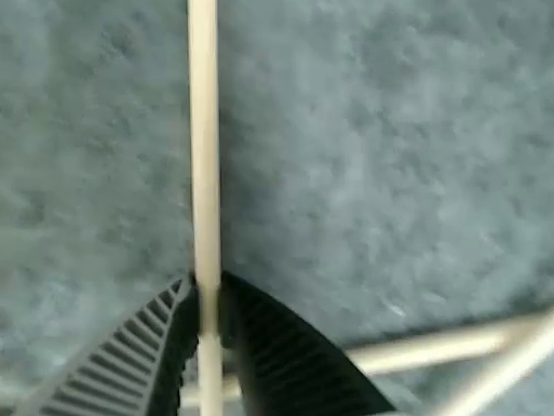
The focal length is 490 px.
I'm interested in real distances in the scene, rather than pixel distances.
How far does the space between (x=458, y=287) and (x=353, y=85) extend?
0.063 metres

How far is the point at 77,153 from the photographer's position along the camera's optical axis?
0.387 ft

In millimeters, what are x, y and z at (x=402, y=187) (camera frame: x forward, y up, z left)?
(127, 5, -32)

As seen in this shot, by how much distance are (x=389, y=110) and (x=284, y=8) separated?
0.034 m

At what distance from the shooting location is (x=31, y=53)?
10.9 cm

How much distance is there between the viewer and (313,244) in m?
0.133

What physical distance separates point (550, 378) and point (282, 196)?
95 mm

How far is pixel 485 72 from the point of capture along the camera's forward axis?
118mm

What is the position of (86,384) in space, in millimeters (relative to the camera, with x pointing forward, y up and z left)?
(87, -32, 35)

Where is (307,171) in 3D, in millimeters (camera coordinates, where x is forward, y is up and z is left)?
(125, 9, -8)

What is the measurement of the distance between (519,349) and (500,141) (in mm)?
60

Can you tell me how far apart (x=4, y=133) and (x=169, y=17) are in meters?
0.049

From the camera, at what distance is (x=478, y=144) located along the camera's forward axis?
12.4 centimetres

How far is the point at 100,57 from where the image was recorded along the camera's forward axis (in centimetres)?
11.0

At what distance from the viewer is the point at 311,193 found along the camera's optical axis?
127 millimetres

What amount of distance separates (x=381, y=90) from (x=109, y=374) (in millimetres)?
86

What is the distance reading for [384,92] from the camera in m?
0.119

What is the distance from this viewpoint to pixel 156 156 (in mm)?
119
